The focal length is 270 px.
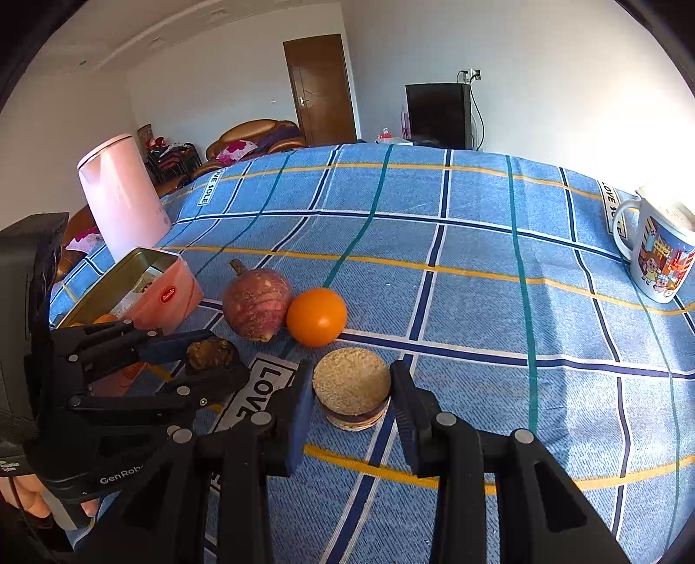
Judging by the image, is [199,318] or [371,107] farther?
[371,107]

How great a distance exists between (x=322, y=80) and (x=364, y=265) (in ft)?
14.470

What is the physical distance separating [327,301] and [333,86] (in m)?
4.486

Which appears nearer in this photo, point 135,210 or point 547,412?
point 547,412

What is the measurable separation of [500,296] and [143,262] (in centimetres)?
39.5

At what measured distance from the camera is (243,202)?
0.356 meters

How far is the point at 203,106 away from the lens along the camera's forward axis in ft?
9.043

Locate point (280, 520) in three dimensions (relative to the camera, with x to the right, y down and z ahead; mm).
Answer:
(-34, 107, 92)

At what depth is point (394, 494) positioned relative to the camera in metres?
0.098

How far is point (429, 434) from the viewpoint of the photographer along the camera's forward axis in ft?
0.226

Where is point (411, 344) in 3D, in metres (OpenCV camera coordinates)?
(0.037, 0.028, 0.160)

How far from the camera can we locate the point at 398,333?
16.7cm

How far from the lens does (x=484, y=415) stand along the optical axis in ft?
0.383

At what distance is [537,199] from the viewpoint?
23.0 centimetres

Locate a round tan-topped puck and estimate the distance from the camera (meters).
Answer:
[351,381], 0.107 meters

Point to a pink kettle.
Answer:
(122, 195)

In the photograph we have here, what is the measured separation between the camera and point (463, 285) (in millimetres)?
190

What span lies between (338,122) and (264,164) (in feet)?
13.669

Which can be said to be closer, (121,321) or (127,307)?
(121,321)
